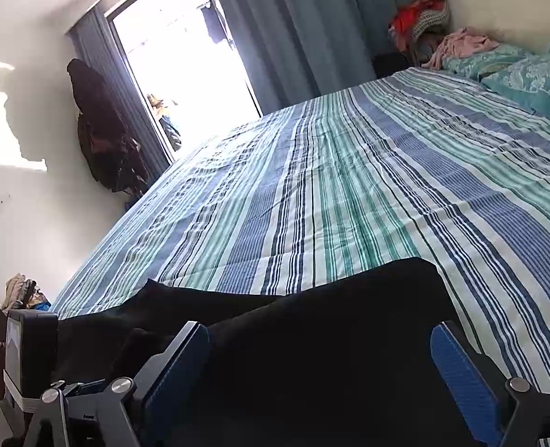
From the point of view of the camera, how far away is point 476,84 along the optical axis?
699 mm

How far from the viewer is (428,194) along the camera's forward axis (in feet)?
1.15

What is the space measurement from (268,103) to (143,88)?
1502mm

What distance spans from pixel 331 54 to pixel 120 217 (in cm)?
236.1

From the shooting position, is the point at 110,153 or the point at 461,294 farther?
the point at 110,153

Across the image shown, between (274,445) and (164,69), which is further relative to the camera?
(164,69)

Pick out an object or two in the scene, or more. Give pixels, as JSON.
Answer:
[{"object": "bright window", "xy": [182, 61]}, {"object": "pants", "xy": [313, 343]}]

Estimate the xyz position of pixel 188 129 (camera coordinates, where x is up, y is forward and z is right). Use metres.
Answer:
(1.161, 3.343, -1.099)

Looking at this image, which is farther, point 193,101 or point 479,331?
point 193,101

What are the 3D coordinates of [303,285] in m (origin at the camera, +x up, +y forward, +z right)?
(-0.063, 0.288, 0.029)

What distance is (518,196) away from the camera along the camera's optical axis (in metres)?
0.26

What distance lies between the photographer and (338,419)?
14.3cm

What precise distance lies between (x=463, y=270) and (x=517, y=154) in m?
0.29

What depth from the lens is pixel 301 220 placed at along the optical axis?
42.4 cm

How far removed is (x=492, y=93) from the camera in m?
0.59

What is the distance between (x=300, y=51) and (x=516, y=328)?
8.080 ft

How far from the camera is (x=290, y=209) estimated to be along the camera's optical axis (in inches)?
18.69

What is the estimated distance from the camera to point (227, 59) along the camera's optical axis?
2929 mm
